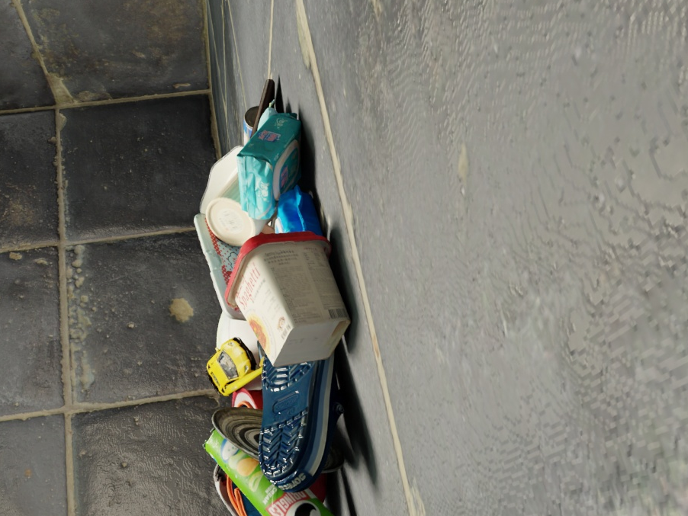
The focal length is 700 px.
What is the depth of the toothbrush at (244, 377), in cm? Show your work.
Opposite edges: (222, 394), (261, 373)
Real size across the line of sight ≈ 6.4 cm
Size in pixels = √((261 − 222)² + (394 − 373)²) = 44 px
Distance = focal length × real size / size in pixels = 700 × 6.4 / 44 = 101.8 cm
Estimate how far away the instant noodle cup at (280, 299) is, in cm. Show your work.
Opposite edges: (288, 233), (288, 365)
Real size across the line of sight ≈ 15.0 cm
Size in pixels = 365 − 233 = 132 px
Distance = focal length × real size / size in pixels = 700 × 15.0 / 132 = 79.5 cm
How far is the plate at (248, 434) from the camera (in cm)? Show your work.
Opposite edges: (215, 411), (334, 471)
Real size across the line of sight ≈ 17.2 cm
Size in pixels = √((334 − 215)² + (471 − 411)²) = 133 px
Distance = focal length × real size / size in pixels = 700 × 17.2 / 133 = 90.5 cm
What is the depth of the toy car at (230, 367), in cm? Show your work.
Opposite edges: (211, 381), (252, 353)
Real size across the line of sight ≈ 7.9 cm
Size in pixels = √((252 − 211)² + (381 − 353)²) = 50 px
Distance = focal length × real size / size in pixels = 700 × 7.9 / 50 = 110.6 cm
